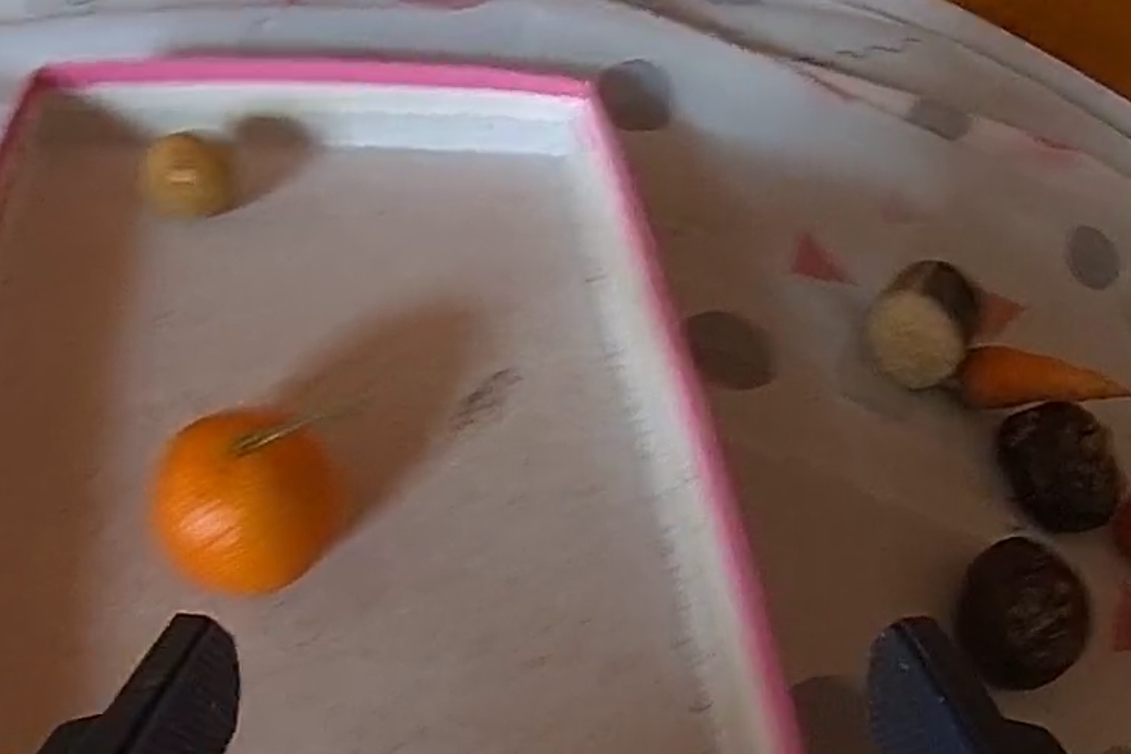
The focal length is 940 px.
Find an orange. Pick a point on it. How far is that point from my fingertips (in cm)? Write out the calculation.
Where the fingertips would meet: at (552, 609), depth ≈ 13.1 cm
Orange: at (242, 513), depth ≈ 17.0 cm
Forward = object depth - fingertip depth = 17.0 - 13.1 = 3.9 cm
Right of the fingertips ≈ -5.9 cm
Down from the fingertips ≈ -0.7 cm
Distance = sqrt(forward^2 + right^2 + down^2) = sqrt(3.9^2 + (-5.9)^2 + (-0.7)^2) = 7.1 cm
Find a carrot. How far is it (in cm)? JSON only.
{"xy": [998, 373], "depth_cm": 27.3}
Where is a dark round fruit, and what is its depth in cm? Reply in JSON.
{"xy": [1023, 601], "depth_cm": 21.4}
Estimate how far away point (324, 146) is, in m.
0.284
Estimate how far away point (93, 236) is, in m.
0.241
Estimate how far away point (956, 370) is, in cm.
27.9
